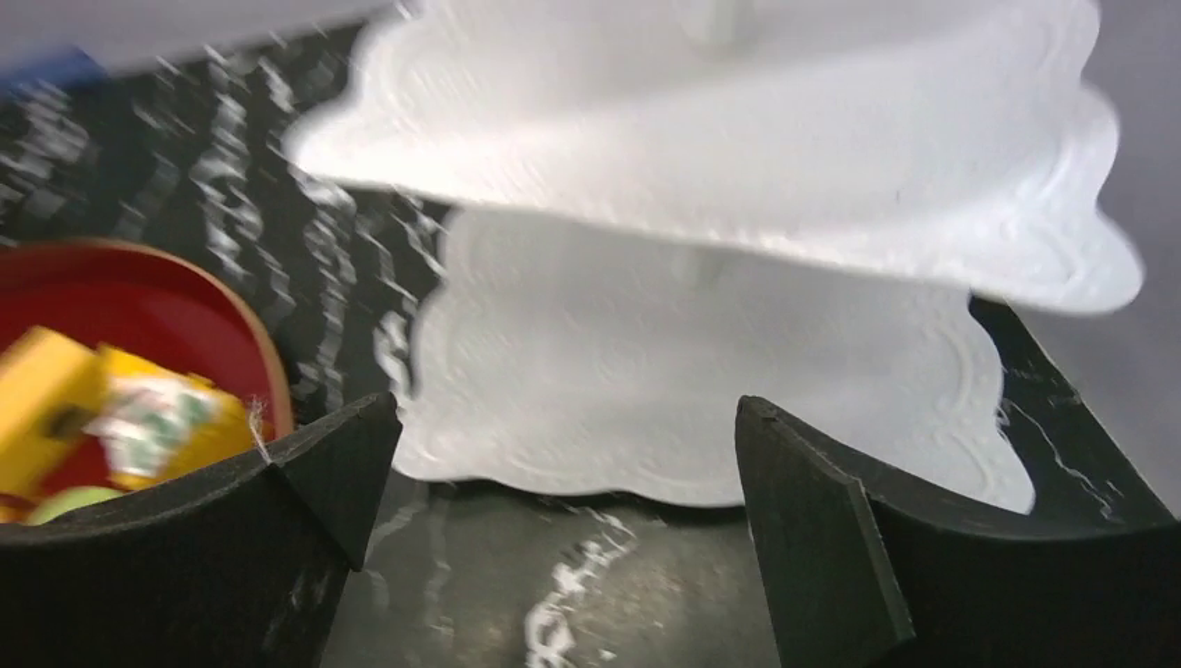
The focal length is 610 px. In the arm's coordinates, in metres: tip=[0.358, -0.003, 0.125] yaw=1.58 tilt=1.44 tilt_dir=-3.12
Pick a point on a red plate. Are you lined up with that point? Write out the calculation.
Red plate: pixel (120, 295)
Going straight down, the gripper lands at: (595, 530)
Error right in the picture ≈ -0.252 m
Error up in the picture ≈ 0.128 m
Picture right, in the arm's axes = (cos(yaw), sin(yaw)) = (cos(1.58), sin(1.58)) = (-0.009, 1.000)
Picture up, in the arm's axes = (-sin(yaw), cos(yaw)) = (-1.000, -0.009)
Move = error right × picture right + error up × picture up = -0.252 × (-0.009, 1.000) + 0.128 × (-1.000, -0.009) = (-0.126, -0.253) m
Target = tip + move = (0.358, -0.003) + (-0.126, -0.253) = (0.232, -0.256) m
Length of the move = √((-0.126)² + (-0.253)²) = 0.283 m
Lined up (within 0.02 m)? 0.283 ≥ 0.02, so no
